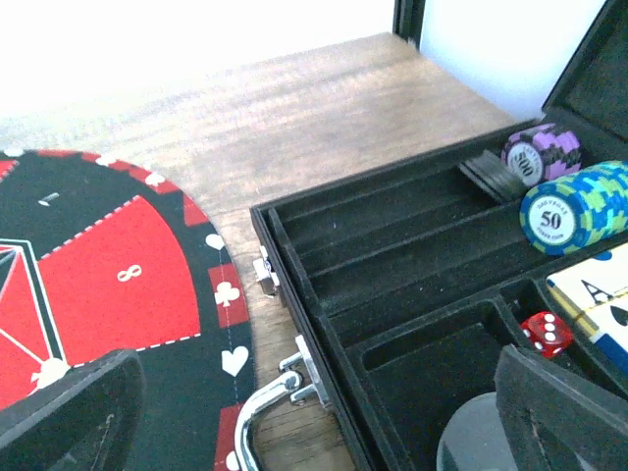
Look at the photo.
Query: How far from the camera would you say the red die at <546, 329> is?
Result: around 175 mm
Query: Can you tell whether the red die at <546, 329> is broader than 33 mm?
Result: no
